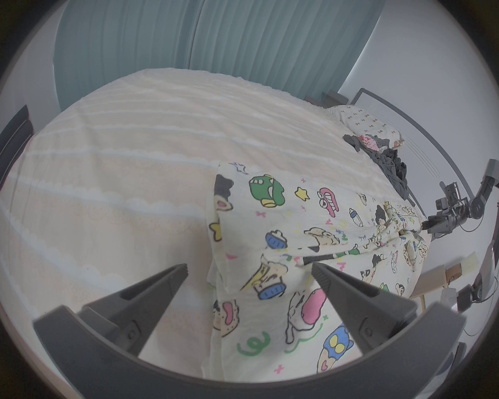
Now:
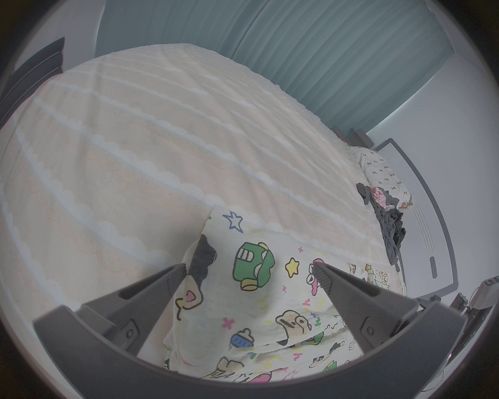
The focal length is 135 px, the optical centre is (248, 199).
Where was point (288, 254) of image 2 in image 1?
[293, 184]
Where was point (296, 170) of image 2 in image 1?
[278, 133]
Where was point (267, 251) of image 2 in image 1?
[273, 179]
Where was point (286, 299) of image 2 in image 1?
[308, 218]
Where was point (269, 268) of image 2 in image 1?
[281, 192]
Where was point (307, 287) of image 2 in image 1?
[323, 210]
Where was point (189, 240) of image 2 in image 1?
[208, 191]
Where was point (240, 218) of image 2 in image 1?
[243, 166]
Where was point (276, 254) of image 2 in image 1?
[283, 183]
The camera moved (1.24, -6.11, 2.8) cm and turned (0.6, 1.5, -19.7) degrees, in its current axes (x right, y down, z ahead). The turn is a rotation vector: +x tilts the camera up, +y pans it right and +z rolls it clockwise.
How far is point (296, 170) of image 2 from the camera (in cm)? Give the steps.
Match in image 1: (278, 133)
Lens distortion: too large to triangulate
Estimated depth ~ 27.6 cm
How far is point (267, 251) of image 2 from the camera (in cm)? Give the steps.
Match in image 1: (273, 179)
Lens distortion: small
Without the rotation = (273, 179) rotated by (-0.6, -1.5, 19.7) degrees = (274, 189)
Disparity in y = 189 - 251 = -62 px
Pixels from centre = 189 - 199 = -10 px
Depth = (focal length * move down - pixels from centre * move ahead) / disparity = (135 * (-6.11) - (-10) * 2.8) / (-62) = (-824.85 - (-28)) / (-62) = -796.85 / (-62) = 12.9 cm
